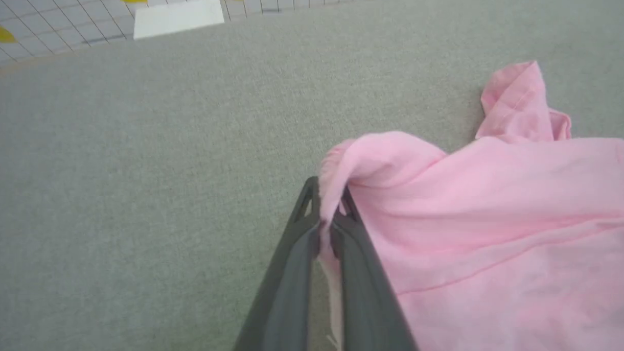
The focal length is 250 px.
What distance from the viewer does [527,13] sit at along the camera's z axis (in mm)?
300

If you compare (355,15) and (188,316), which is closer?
(188,316)

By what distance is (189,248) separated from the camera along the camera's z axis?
0.16m

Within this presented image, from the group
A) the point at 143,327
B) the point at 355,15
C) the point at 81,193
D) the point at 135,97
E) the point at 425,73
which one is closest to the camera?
the point at 143,327

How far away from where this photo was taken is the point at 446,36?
0.26m

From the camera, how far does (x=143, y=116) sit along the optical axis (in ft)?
0.66

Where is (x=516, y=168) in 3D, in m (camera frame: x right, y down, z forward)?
(0.135, -0.005, 0.162)

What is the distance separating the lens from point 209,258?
15.4 cm

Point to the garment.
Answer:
(500,237)

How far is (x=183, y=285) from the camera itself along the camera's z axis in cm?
14.7

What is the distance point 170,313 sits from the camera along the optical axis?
0.465 feet

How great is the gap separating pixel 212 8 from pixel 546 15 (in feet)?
2.09

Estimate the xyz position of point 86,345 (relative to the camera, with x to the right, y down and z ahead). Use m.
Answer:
(-0.124, 0.094, 0.135)

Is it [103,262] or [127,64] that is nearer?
[103,262]

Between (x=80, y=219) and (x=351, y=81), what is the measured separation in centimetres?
22.8

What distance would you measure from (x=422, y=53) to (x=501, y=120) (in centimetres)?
10.5

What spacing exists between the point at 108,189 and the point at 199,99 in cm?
9.4

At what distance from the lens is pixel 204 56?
0.763 ft
